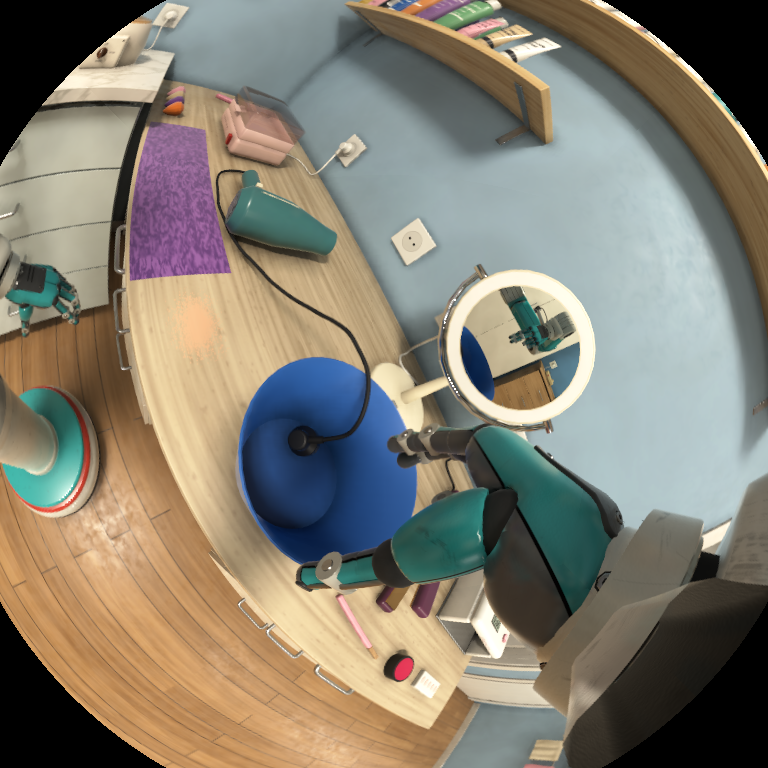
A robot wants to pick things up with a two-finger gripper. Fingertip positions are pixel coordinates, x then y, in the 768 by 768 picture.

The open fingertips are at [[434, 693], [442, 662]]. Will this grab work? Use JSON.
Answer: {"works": false, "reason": "misses"}

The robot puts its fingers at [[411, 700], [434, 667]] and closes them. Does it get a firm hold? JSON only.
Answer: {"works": true}

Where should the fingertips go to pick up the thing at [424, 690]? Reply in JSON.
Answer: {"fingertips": [[415, 696], [431, 672]]}

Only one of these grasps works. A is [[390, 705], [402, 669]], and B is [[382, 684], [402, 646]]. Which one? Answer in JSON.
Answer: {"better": "B", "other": "finger_hits_object"}

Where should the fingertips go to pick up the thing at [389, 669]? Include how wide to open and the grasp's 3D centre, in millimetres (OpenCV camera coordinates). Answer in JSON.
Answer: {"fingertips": [[386, 683], [405, 649]], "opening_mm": 72, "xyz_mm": [19, 442, 246]}

